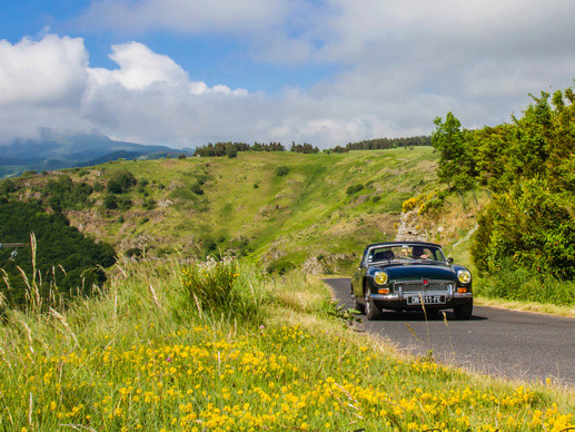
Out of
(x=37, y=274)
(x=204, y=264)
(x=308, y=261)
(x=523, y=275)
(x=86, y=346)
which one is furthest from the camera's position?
(x=308, y=261)

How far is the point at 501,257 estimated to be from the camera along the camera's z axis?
61.1 ft

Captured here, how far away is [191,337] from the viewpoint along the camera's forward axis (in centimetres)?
540

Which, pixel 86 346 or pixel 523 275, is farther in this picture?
pixel 523 275

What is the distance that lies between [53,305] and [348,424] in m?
4.54

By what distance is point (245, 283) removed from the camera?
759cm

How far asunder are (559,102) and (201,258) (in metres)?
28.0

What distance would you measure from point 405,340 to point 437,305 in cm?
325

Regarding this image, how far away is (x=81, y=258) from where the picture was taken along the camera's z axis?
71.1 meters

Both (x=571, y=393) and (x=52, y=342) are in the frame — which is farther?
(x=52, y=342)

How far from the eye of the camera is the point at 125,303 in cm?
728

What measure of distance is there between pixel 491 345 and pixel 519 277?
34.9ft

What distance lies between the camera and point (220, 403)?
331 cm

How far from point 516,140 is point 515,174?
444 cm

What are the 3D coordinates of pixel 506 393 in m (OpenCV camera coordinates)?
(1.61, 1.30, 3.83)

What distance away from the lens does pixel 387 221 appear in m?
78.2

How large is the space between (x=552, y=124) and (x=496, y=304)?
52.7ft

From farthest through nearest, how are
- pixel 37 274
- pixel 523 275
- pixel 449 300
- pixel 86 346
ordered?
pixel 523 275
pixel 449 300
pixel 37 274
pixel 86 346

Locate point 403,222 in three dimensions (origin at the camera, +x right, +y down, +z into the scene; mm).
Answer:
(11120, 586, 50567)

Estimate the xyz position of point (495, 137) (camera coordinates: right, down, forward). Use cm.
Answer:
(1612, -607, 4009)

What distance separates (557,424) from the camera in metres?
2.59

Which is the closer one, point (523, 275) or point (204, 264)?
point (204, 264)

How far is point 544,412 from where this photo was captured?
10.7 feet
